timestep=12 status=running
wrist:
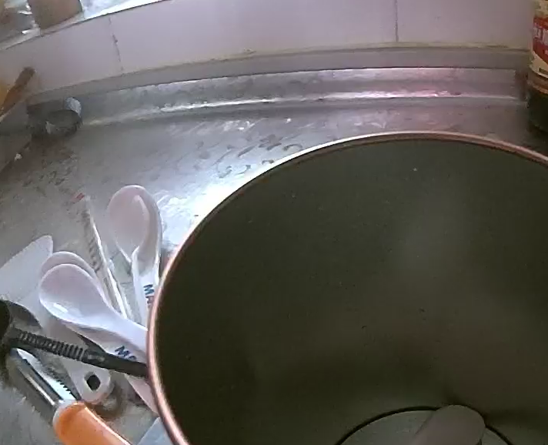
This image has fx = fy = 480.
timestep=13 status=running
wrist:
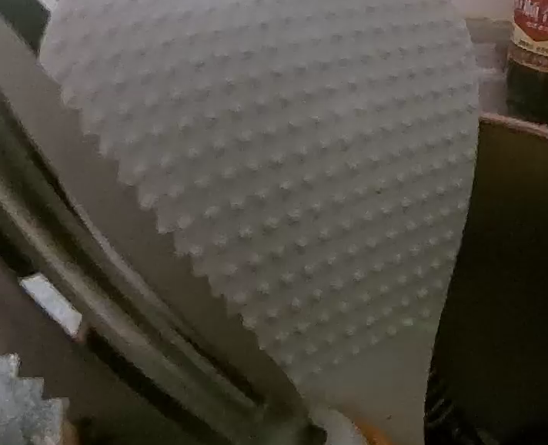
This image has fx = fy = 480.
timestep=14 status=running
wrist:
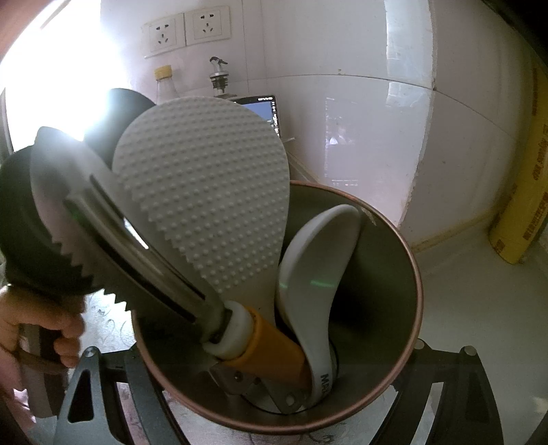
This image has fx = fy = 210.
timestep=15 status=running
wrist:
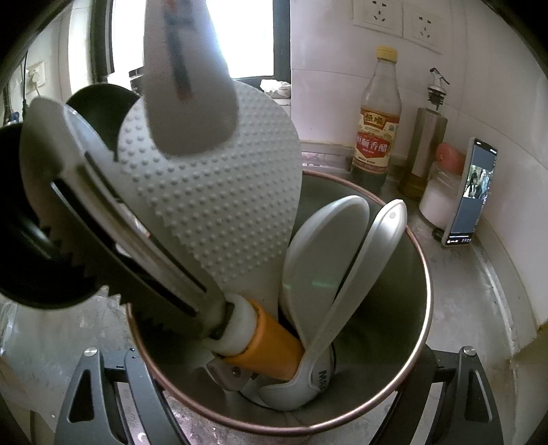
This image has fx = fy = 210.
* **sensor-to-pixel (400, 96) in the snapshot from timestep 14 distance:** 9.7cm.
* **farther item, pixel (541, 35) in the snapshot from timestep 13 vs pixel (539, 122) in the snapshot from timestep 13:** Pixel (539, 122) in the snapshot from timestep 13.
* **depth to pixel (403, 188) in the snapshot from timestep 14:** 12.9cm.
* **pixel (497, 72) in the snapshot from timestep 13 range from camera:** 35.3cm.
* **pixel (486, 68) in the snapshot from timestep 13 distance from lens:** 35.9cm.
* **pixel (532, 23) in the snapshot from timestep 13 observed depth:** 27.0cm.
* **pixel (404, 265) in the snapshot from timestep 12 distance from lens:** 11.7cm.
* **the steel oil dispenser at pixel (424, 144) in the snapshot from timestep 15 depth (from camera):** 26.4cm.
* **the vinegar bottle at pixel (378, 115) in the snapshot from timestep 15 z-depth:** 24.4cm.
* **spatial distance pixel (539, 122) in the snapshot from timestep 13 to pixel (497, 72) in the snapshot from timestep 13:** 6.7cm.
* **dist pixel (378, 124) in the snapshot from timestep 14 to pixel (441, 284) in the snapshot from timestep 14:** 19.5cm.
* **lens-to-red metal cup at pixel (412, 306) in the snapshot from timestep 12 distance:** 12.2cm.
